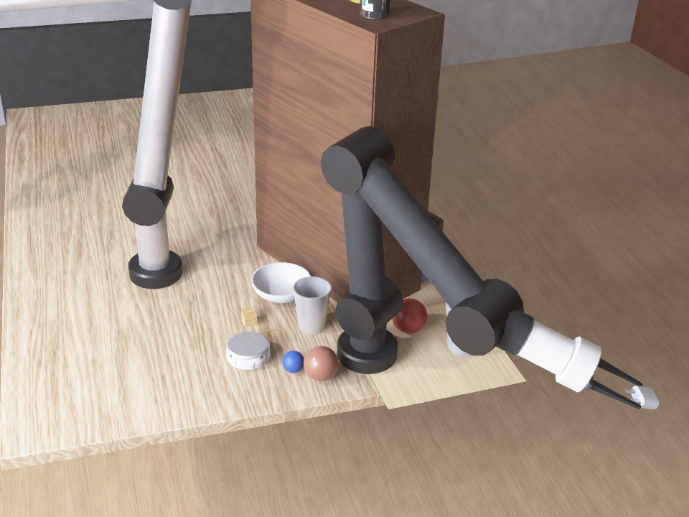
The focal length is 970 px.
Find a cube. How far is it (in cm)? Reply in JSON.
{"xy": [249, 317], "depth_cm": 197.2}
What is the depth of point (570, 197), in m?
3.910
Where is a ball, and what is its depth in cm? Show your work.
Position in the image: (321, 363)
Endpoints: (303, 363), (338, 363)
Size in the image = 338 - 303 = 35 px
True size ≈ 6.5 cm
Distance from the camera = focal length × true size / size in the image = 970 × 6.5 / 35 = 180.1 cm
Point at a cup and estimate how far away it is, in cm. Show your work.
Position in the image: (311, 304)
Endpoints: (312, 276), (312, 334)
Size in the image = 334 - 276 = 58 px
True size ≈ 11.6 cm
Distance from the camera = focal length × true size / size in the image = 970 × 11.6 / 58 = 194.0 cm
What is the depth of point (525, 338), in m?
1.534
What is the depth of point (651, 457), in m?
2.703
